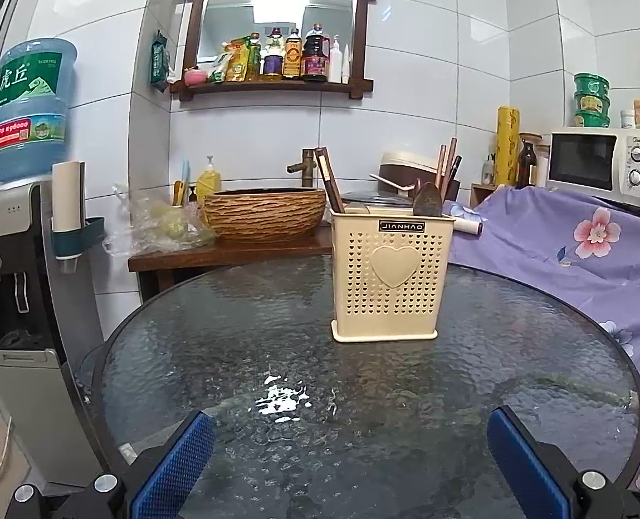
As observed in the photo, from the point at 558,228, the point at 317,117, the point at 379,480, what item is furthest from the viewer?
the point at 317,117

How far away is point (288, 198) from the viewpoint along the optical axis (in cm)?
92.6

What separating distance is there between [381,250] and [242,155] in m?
1.056

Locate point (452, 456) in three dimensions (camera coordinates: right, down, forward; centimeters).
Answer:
(10.1, 15.0, 21.7)

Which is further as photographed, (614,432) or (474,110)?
(474,110)

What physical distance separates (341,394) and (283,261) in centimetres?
51.4

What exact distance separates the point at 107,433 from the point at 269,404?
16.0 cm

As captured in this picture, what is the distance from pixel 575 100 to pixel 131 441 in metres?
1.626

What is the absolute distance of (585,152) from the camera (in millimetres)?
856

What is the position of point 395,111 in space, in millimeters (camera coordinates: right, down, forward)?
(296, -629, 1314)

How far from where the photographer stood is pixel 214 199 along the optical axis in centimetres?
94.5

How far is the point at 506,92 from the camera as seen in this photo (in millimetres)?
1334

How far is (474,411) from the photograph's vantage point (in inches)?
10.61

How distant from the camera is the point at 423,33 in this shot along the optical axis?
122.8 cm

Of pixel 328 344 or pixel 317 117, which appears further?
pixel 317 117

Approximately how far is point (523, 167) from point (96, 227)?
1.424 meters

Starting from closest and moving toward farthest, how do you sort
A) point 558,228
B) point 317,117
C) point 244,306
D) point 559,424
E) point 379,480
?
point 379,480 → point 559,424 → point 244,306 → point 558,228 → point 317,117

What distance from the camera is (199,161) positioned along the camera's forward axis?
4.126 ft

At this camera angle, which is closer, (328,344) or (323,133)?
(328,344)

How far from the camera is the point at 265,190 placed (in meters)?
1.233

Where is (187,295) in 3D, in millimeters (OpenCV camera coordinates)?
(-237, 58, 575)

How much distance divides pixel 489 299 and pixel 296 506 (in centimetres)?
51.1

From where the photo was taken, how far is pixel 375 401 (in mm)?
292
